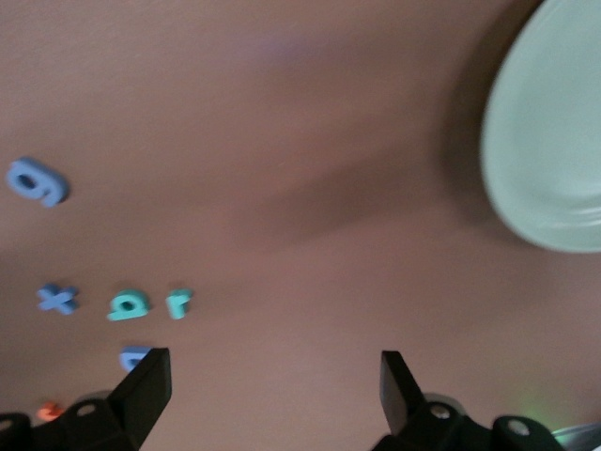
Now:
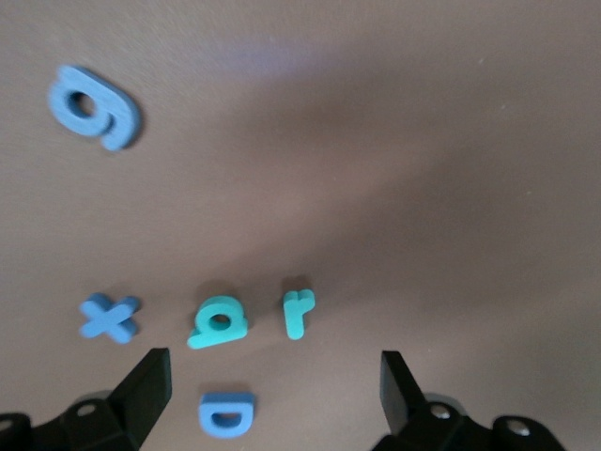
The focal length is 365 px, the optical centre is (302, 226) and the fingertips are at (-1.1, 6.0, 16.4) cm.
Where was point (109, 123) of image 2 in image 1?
[45, 191]
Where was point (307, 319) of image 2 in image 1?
[186, 306]
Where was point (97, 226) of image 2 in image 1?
[45, 246]
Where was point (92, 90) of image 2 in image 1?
[33, 174]
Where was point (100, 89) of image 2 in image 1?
[38, 173]
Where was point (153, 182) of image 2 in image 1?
[79, 222]
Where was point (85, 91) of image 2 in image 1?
[28, 175]
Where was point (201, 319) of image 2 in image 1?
[116, 303]
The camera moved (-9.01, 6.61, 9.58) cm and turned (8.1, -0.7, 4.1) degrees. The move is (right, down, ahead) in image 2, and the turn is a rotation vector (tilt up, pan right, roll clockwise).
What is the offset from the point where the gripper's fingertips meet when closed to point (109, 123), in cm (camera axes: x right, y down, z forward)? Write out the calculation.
In image 1: (45, 191)
Lens distortion: small
With the camera's turn undone = (45, 191) rotated by (-8.1, 0.7, -4.1) degrees = (52, 261)
Disparity in y = 261 - 123 = 138 px
Pixels from centre = 261 - 226 = 35 px
Depth = (focal length * move down - pixels from centre * move ahead) / disparity = (365 * 6.61 - 35 * 9.58) / 138 = (2412.65 - 335.3) / 138 = 2077.35 / 138 = 15.1 cm
Right of the camera = (x - centre x) * depth / focal length = (109 - 302) * 15.1 / 365 = -8.0 cm
Down from the camera = (y - centre y) * depth / focal length = (123 - 226) * 15.1 / 365 = -4.3 cm
From the fingertips = (right, down, depth) - fingertips = (-8.0, -4.3, 15.1) - (-1.1, 6.0, 16.4) = (-6.9, -10.3, -1.3) cm
Would the fingertips close on that exact spot? no
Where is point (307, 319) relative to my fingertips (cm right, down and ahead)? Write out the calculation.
In image 1: (186, 306)
Lens distortion: small
With the camera's turn undone = (186, 306) rotated by (-8.1, 0.7, -4.1) degrees = (194, 370)
Disparity in x = 194 - 307 = -113 px
Pixels from centre = 194 - 302 = -108 px
Depth = (focal length * move right - pixels from centre * move ahead) / disparity = (365 * (-9.01) - (-108) * 9.58) / (-113) = (-3288.65 - (-1034.64)) / (-113) = -2254.01 / (-113) = 19.9 cm
Right of the camera = (x - centre x) * depth / focal length = (307 - 302) * 19.9 / 365 = 0.3 cm
Down from the camera = (y - centre y) * depth / focal length = (319 - 226) * 19.9 / 365 = 5.1 cm
From the fingertips = (right, down, depth) - fingertips = (0.3, 5.1, 19.9) - (-1.1, 6.0, 16.4) = (1.4, -0.9, 3.5) cm
Would the fingertips close on that exact spot? no
